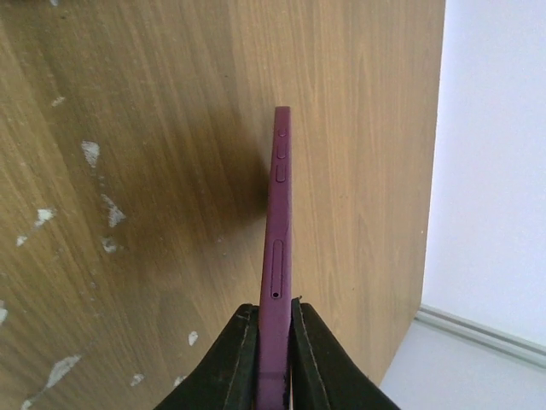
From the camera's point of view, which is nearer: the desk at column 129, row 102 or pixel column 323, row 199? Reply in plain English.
From the camera's viewpoint, the closer of the desk at column 129, row 102 and pixel column 323, row 199 is the desk at column 129, row 102.
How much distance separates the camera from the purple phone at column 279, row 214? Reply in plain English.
Measured from the camera, the purple phone at column 279, row 214 is 110 mm away.
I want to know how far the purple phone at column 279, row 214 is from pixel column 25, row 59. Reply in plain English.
The distance from the purple phone at column 279, row 214 to pixel column 25, row 59 is 88 mm.
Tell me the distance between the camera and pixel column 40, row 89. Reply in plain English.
From the viewpoint of this photo, pixel column 40, row 89 is 101 mm away.
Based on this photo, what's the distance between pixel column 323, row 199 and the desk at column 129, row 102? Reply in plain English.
The actual distance between pixel column 323, row 199 and the desk at column 129, row 102 is close to 160 mm.
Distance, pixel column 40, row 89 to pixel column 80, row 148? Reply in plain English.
The straight-line distance between pixel column 40, row 89 and pixel column 80, row 148 is 21 mm.
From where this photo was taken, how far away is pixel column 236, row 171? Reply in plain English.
The camera depth at pixel column 236, row 171 is 174 mm.
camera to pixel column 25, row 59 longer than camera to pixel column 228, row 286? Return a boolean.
false
